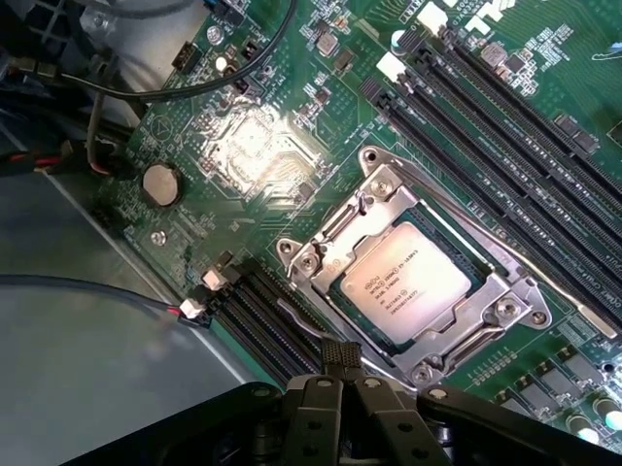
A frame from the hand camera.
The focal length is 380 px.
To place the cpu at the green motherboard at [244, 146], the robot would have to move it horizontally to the left in the image.
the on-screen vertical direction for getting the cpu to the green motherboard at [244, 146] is up
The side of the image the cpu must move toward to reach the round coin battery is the left.
